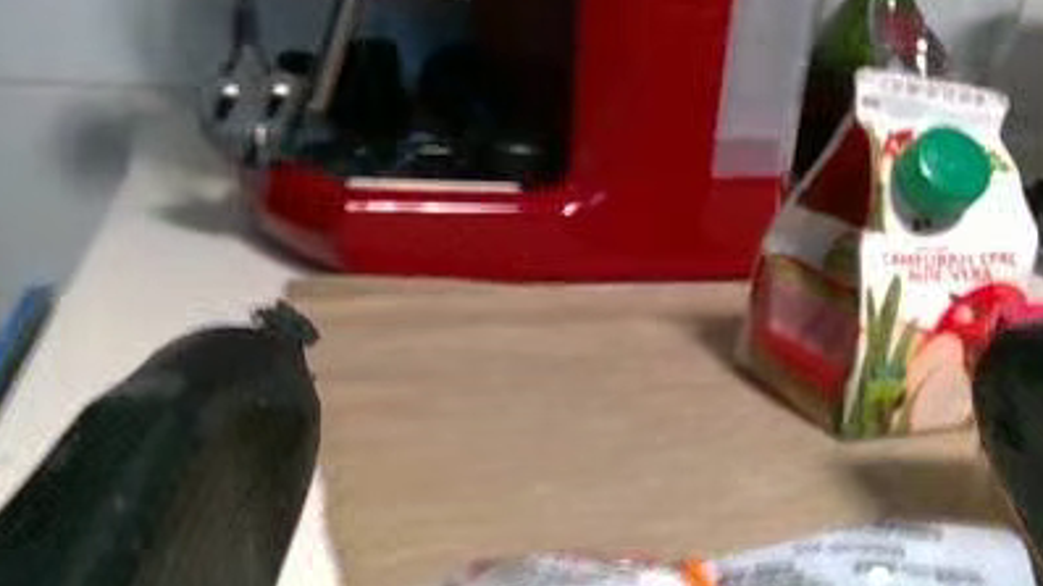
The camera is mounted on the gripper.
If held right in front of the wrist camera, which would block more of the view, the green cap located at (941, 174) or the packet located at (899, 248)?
the packet
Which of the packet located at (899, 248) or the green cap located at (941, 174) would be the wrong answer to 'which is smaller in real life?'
the packet
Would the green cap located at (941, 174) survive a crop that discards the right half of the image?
no
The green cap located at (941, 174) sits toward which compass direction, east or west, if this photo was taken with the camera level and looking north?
east
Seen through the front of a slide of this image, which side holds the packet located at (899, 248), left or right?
right
